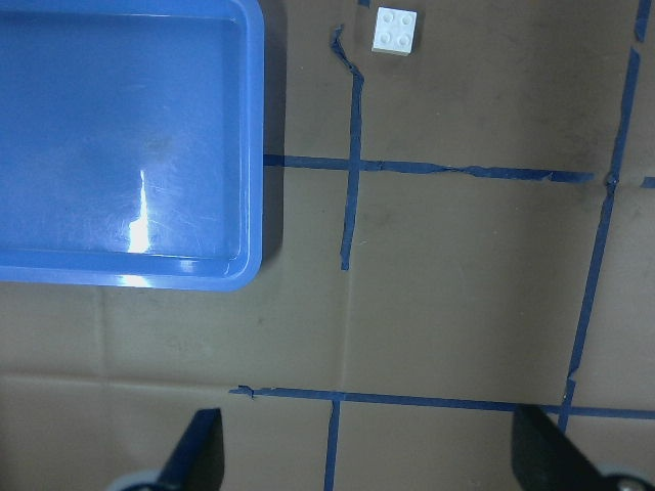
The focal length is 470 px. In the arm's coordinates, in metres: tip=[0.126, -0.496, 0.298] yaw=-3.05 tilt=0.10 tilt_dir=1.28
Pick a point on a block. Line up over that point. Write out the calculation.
Block: pixel (394, 25)
Going straight down, the gripper lands at: (354, 249)
Gap right in the picture ≈ 0.035 m
Gap up in the picture ≈ 0.193 m
Picture right, in the arm's axes = (cos(yaw), sin(yaw)) = (cos(-3.05), sin(-3.05)) = (-0.996, -0.091)
Picture up, in the arm's axes = (-sin(yaw), cos(yaw)) = (0.091, -0.996)
Move = gap right × picture right + gap up × picture up = 0.035 × (-0.996, -0.091) + 0.193 × (0.091, -0.996) = (-0.017, -0.195) m
Target = tip + move = (0.126, -0.496) + (-0.017, -0.195) = (0.109, -0.691) m
Length of the move = √((-0.017)² + (-0.195)²) = 0.196 m
Lined up already (within 0.02 m)? 0.196 ≥ 0.02, so no
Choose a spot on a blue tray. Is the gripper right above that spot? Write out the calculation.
Blue tray: pixel (133, 113)
Going straight down, the gripper lands at: (354, 249)
Gap right in the picture ≈ -0.198 m
Gap up in the picture ≈ 0.131 m
Picture right, in the arm's axes = (cos(yaw), sin(yaw)) = (cos(-3.05), sin(-3.05)) = (-0.996, -0.091)
Picture up, in the arm's axes = (-sin(yaw), cos(yaw)) = (0.091, -0.996)
Move = gap right × picture right + gap up × picture up = -0.198 × (-0.996, -0.091) + 0.131 × (0.091, -0.996) = (0.209, -0.112) m
Target = tip + move = (0.126, -0.496) + (0.209, -0.112) = (0.335, -0.608) m
Length of the move = √(0.209² + (-0.112)²) = 0.237 m
Lined up (within 0.02 m)? 0.237 ≥ 0.02, so no
